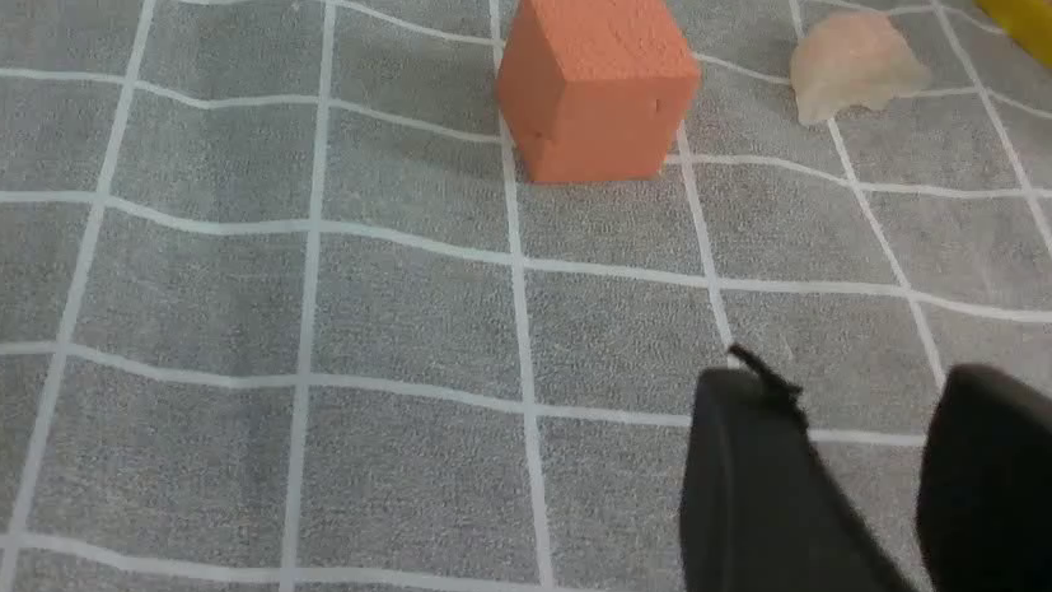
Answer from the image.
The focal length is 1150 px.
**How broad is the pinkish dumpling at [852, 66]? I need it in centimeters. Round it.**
Around 3 centimetres.

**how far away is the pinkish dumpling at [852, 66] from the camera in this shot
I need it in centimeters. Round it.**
Around 32 centimetres.

